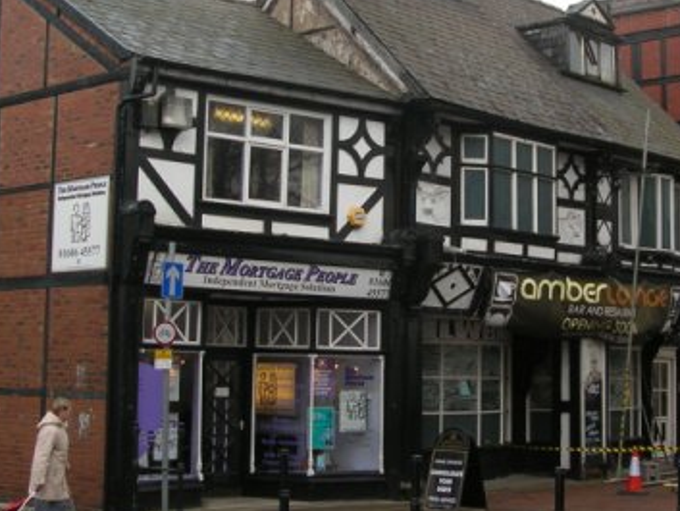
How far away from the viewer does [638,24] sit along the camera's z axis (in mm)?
29816

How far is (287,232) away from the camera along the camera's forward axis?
57.6ft

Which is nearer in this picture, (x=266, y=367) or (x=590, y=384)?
(x=266, y=367)

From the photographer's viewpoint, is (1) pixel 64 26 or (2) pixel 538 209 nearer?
(1) pixel 64 26

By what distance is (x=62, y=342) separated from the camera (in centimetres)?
1685

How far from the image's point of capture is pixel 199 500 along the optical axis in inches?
660

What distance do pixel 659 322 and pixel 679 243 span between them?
2.15m

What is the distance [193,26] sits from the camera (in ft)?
61.8

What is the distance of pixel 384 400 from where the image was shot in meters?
18.4

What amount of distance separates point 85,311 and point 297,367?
3.47m

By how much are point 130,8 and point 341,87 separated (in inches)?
137

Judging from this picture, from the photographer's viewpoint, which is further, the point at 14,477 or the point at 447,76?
the point at 447,76

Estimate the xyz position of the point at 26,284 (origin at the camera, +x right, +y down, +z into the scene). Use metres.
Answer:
(-4.59, 0.42, 17.67)

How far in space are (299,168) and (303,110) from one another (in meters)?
0.87

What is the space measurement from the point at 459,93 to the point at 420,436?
18.5 ft

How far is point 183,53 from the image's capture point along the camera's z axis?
17.1 meters

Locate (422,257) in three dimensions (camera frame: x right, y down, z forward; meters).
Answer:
(1.27, 0.03, 18.43)

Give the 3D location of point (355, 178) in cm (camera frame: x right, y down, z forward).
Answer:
(24, -118, 1845)

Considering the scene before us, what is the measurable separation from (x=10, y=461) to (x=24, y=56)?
6.04 meters

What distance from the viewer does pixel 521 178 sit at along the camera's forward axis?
20.7 meters

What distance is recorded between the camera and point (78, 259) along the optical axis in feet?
54.9
